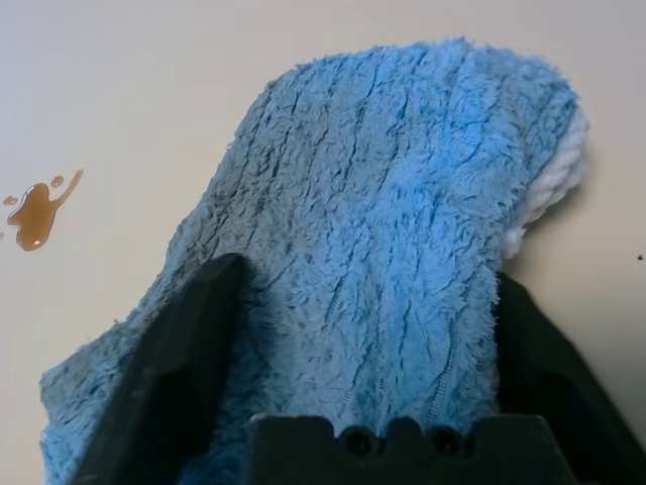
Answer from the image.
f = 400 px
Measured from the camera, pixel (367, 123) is 12 centimeters away.
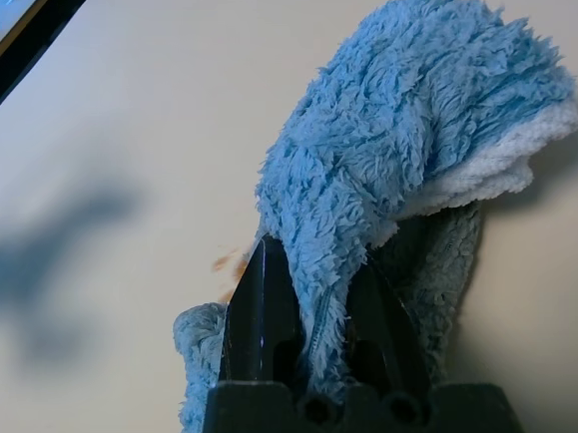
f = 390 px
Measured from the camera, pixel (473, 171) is 10 centimeters away.
